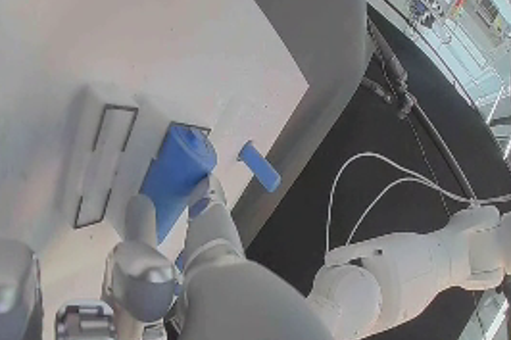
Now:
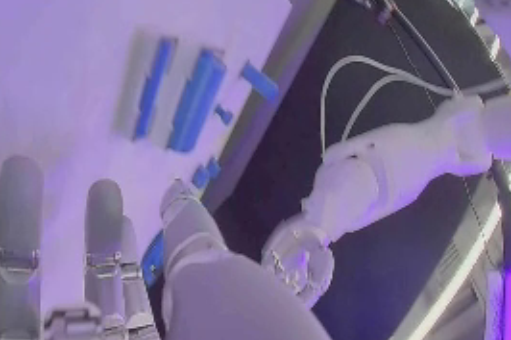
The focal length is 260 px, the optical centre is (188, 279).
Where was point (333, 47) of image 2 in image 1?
[347, 140]
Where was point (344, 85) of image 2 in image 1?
[356, 183]
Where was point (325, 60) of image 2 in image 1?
[338, 154]
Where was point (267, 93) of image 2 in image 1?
[270, 183]
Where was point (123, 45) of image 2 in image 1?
[59, 108]
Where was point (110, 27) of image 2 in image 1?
[35, 85]
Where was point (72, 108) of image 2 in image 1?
out of view
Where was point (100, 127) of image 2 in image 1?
[33, 207]
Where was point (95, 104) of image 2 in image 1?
[20, 180]
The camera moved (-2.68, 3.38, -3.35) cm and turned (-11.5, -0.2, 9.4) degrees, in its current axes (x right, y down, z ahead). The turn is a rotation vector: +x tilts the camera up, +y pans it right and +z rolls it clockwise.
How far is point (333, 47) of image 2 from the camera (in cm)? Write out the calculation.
Match in image 1: (347, 140)
Lens distortion: too large to triangulate
Depth by eye ≈ 54.0 cm
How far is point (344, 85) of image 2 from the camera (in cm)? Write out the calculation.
Match in image 1: (356, 183)
Lens distortion: too large to triangulate
Depth by eye ≈ 58.9 cm
